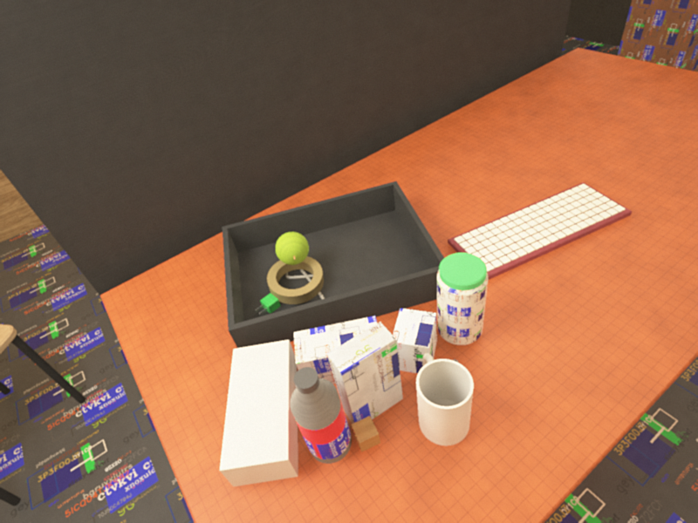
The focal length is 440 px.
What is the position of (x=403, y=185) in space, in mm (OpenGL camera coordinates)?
(137, 192, -1113)

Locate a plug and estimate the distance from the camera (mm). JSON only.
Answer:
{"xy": [269, 304], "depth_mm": 848}

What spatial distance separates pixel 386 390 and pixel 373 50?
35.17 inches

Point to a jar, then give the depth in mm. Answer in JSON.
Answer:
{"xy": [461, 297], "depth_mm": 663}

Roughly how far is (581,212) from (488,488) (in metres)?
0.607

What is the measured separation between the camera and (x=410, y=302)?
0.816m

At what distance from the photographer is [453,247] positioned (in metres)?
0.919

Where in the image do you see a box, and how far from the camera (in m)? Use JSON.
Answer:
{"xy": [367, 373], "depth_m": 0.596}

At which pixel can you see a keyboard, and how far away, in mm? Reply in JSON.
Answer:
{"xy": [539, 228], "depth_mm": 905}

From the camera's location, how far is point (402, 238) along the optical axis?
964 mm

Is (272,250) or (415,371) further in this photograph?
(272,250)

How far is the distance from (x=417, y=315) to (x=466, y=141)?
69.5cm

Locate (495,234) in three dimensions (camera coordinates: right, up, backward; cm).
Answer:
(30.2, 5.7, -91.3)

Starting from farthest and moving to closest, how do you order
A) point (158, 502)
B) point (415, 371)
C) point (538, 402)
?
point (158, 502) → point (415, 371) → point (538, 402)

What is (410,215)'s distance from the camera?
3.000 feet

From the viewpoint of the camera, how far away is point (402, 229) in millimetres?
985

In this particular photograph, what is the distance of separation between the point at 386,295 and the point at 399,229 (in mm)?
243

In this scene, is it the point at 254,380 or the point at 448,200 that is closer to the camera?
the point at 254,380

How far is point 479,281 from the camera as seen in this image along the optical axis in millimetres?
651

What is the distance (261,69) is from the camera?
100.0 cm

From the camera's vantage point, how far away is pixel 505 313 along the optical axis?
0.786 meters
